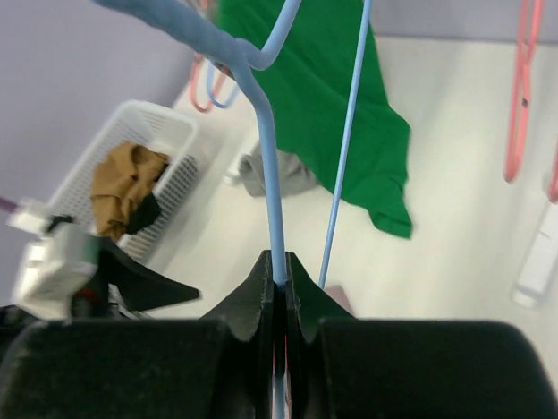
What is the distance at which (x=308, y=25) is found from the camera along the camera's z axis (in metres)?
0.440

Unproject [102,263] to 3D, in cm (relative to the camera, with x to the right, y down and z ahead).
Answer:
(-15.6, 4.8, 30.9)

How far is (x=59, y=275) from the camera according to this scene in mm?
239

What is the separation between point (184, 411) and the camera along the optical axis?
2.9cm

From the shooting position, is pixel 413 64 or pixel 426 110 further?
pixel 413 64

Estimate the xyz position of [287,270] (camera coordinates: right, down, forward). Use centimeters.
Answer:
(0.3, 2.0, 11.7)

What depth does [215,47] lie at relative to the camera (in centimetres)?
7.8

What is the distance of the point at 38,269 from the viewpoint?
0.761 ft

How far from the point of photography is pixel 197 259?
2.173 ft

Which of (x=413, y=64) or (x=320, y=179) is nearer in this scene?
(x=320, y=179)

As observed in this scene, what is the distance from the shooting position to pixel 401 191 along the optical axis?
1.827ft

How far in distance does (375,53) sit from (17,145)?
2.254 ft

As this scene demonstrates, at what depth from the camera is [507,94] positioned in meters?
0.568

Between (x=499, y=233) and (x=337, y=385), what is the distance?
1.797 feet

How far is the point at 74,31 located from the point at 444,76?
72.2cm

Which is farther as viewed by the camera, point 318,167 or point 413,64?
point 413,64

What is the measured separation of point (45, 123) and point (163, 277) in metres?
0.552
